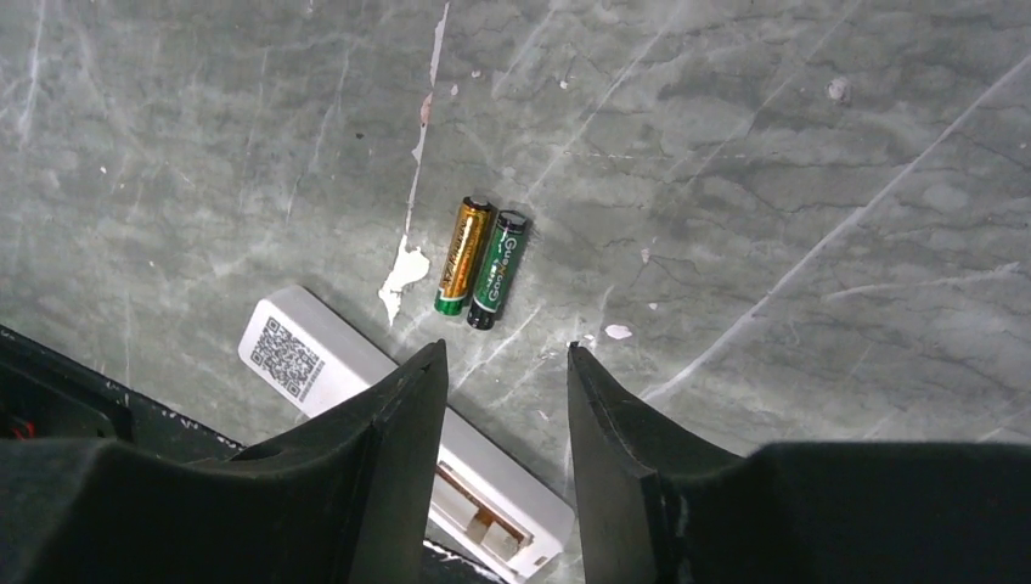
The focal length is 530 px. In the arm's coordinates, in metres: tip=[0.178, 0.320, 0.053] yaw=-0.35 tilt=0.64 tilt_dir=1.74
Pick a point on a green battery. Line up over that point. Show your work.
Green battery: at (506, 246)
Spot straight below the gripper: (549, 307)
Gap right in the image: about -0.013 m
Gap up in the image: about 0.023 m
Image right, in the arm's axes = (cos(yaw), sin(yaw)) = (cos(-0.35), sin(-0.35)) = (0.939, -0.343)
Image up, in the arm's axes = (-sin(yaw), cos(yaw)) = (0.343, 0.939)
Move = gap right * image right + gap up * image up = -0.013 * (0.939, -0.343) + 0.023 * (0.343, 0.939) = (-0.004, 0.026) m
New position = tip + move = (0.178, 0.320) + (-0.004, 0.026) = (0.174, 0.346) m
Length of the move = sqrt((-0.004)^2 + 0.026^2) = 0.026 m
Lined up before moving (within 0.02 m)? 0.026 >= 0.02, so no
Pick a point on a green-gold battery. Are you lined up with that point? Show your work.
Green-gold battery: at (474, 209)
Spot straight below the gripper: (549, 307)
Gap right in the image: about -0.023 m
Gap up in the image: about 0.035 m
Image right, in the arm's axes = (cos(yaw), sin(yaw)) = (cos(-0.35), sin(-0.35)) = (0.939, -0.343)
Image up, in the arm's axes = (-sin(yaw), cos(yaw)) = (0.343, 0.939)
Move = gap right * image right + gap up * image up = -0.023 * (0.939, -0.343) + 0.035 * (0.343, 0.939) = (-0.010, 0.041) m
New position = tip + move = (0.178, 0.320) + (-0.010, 0.041) = (0.168, 0.361) m
Length of the move = sqrt((-0.010)^2 + 0.041^2) = 0.042 m
Lined up (within 0.02 m)? 0.042 >= 0.02, so no
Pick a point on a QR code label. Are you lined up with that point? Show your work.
QR code label: at (281, 353)
Spot straight below the gripper: (549, 307)
Gap right in the image: about -0.101 m
Gap up in the image: about -0.023 m
Image right, in the arm's axes = (cos(yaw), sin(yaw)) = (cos(-0.35), sin(-0.35)) = (0.939, -0.343)
Image up, in the arm's axes = (-sin(yaw), cos(yaw)) = (0.343, 0.939)
Move = gap right * image right + gap up * image up = -0.101 * (0.939, -0.343) + (-0.023) * (0.343, 0.939) = (-0.103, 0.013) m
New position = tip + move = (0.178, 0.320) + (-0.103, 0.013) = (0.075, 0.333) m
Length of the move = sqrt((-0.103)^2 + 0.013^2) = 0.104 m
Lined up (within 0.02 m)? 0.104 >= 0.02, so no
